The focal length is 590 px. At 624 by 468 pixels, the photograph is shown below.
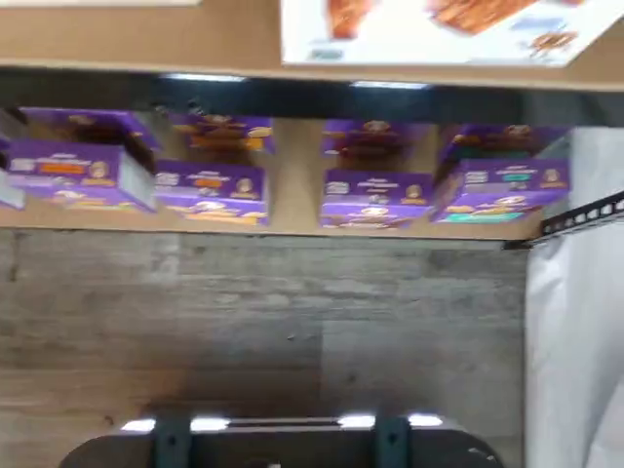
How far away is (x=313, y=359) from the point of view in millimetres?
997

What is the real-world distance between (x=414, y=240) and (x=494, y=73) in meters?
0.734

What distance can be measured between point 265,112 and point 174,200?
1.483 feet

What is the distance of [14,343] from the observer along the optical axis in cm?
98.8

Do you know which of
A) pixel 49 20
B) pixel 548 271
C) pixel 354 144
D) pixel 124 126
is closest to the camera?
pixel 49 20

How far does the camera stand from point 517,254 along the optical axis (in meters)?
1.027

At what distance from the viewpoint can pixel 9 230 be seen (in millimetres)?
1007

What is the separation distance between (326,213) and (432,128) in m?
0.269

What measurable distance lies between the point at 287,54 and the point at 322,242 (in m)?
0.743

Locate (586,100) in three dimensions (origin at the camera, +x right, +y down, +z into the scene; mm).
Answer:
(145, -78, 324)

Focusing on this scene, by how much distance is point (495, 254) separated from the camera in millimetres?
1026

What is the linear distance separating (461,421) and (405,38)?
33.51 inches

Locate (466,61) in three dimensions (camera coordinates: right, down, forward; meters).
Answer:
(0.071, -0.089, 0.288)

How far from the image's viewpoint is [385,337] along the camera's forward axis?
1005 millimetres

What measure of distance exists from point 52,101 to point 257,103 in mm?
117

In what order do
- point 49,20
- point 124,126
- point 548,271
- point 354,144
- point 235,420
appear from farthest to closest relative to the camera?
point 548,271 > point 354,144 > point 124,126 > point 235,420 > point 49,20

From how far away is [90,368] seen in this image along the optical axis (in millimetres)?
986

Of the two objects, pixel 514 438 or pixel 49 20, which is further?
pixel 514 438

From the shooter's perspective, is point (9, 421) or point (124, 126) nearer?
point (124, 126)

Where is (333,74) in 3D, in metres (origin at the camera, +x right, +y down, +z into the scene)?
(0.007, -0.086, 0.297)

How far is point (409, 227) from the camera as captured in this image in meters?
0.960

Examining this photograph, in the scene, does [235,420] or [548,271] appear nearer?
[235,420]

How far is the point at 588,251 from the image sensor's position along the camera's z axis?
0.954 meters
